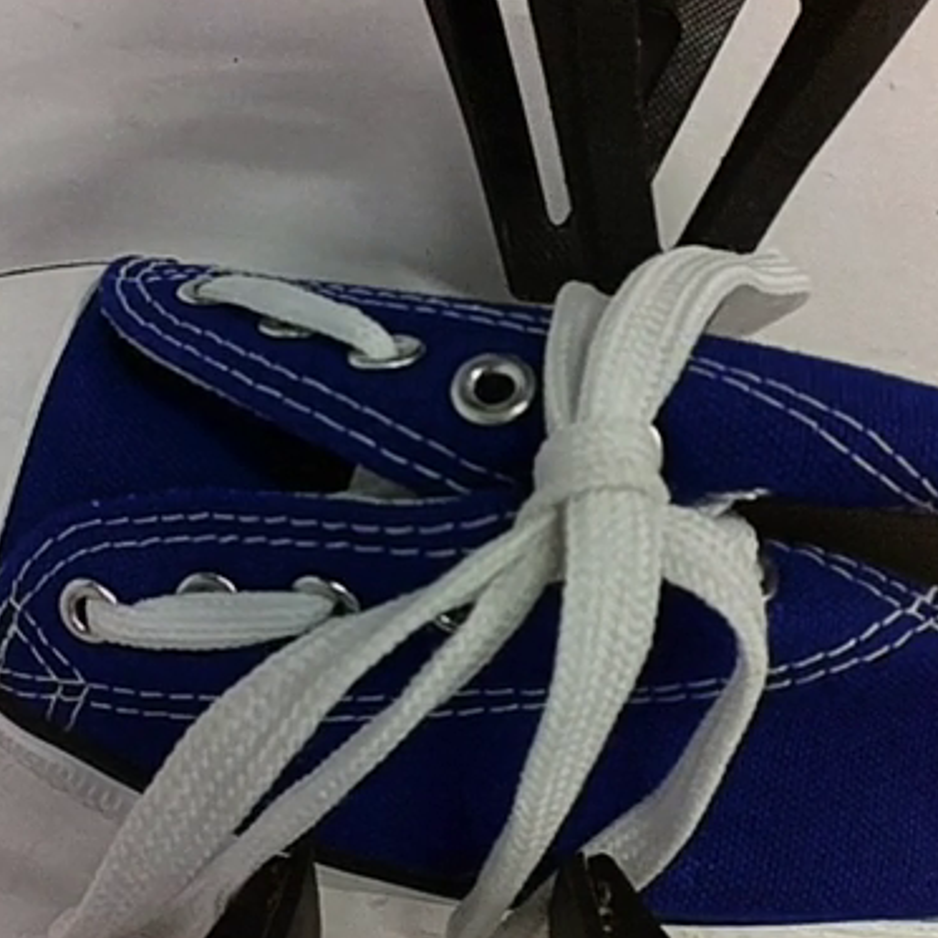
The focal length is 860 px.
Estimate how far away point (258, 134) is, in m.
0.199
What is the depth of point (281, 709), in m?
0.089
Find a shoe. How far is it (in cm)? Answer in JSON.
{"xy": [442, 586], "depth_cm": 8.8}
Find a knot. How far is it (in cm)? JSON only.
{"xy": [593, 455], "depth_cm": 8.2}
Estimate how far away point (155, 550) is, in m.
0.107
